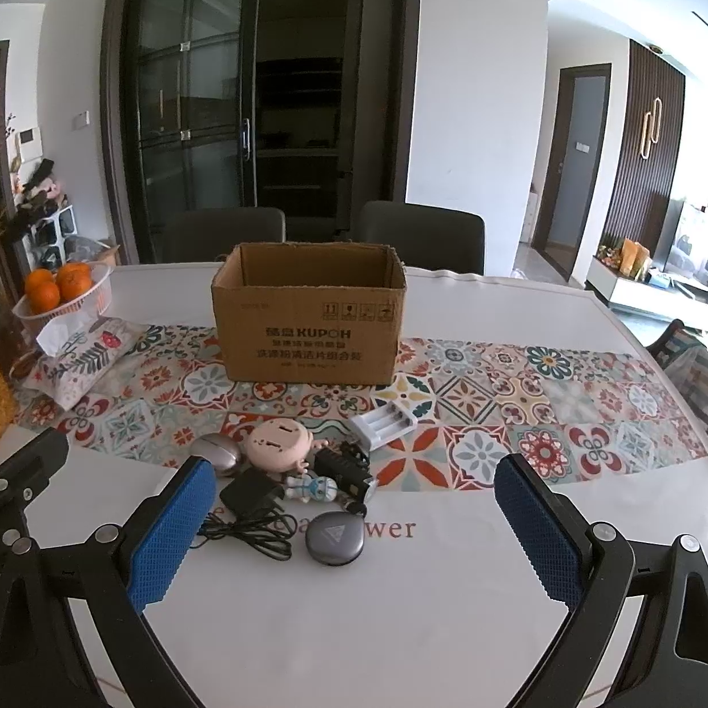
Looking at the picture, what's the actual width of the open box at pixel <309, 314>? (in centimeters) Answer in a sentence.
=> The width of the open box at pixel <309, 314> is 22.6 centimeters.
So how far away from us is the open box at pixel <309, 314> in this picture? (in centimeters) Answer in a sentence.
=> The open box at pixel <309, 314> sits 40.2 centimeters from the camera.
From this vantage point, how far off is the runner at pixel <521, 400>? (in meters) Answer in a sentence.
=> Along the camera's viewing axis, the runner at pixel <521, 400> is 0.469 meters out.
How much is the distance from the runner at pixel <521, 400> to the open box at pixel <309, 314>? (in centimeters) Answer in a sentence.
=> Between the runner at pixel <521, 400> and the open box at pixel <309, 314>, the distance is 32.1 centimeters.
